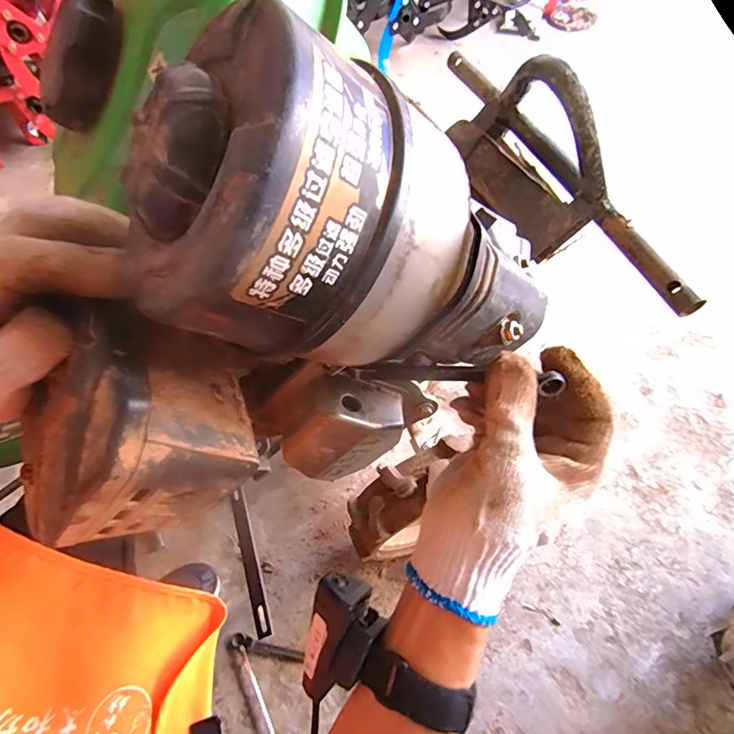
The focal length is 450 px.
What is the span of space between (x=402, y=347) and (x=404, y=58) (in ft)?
6.347

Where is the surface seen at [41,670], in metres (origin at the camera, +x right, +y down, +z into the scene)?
(-0.285, 0.266, 0.395)

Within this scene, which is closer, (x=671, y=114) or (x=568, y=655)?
(x=568, y=655)

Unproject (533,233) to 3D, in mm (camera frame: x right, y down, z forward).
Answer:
(165, -132, 445)

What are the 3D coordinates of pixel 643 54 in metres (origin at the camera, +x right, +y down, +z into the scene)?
(1.099, -1.245, 1.791)

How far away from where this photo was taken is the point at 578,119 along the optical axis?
1.258ft

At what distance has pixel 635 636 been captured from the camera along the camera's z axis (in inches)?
33.03

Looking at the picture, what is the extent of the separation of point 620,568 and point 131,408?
0.989 meters

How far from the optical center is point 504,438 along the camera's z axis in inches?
10.05

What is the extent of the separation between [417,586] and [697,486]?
3.043ft

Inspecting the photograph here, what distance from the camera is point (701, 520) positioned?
91.4cm

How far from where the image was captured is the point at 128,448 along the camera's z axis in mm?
205

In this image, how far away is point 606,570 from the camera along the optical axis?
34.79 inches

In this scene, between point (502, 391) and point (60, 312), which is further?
point (502, 391)

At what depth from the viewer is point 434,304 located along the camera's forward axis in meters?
0.203

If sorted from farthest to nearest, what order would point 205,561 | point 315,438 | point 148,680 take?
point 205,561 > point 148,680 > point 315,438

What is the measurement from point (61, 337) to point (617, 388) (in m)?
1.095

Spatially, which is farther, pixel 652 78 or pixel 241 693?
pixel 652 78

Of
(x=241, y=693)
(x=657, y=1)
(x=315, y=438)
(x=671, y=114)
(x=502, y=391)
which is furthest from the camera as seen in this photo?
(x=657, y=1)

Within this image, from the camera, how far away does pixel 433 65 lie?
5.812 feet

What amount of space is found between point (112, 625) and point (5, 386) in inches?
13.20

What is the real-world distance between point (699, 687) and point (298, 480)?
0.821m

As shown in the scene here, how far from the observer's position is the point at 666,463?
0.966 m
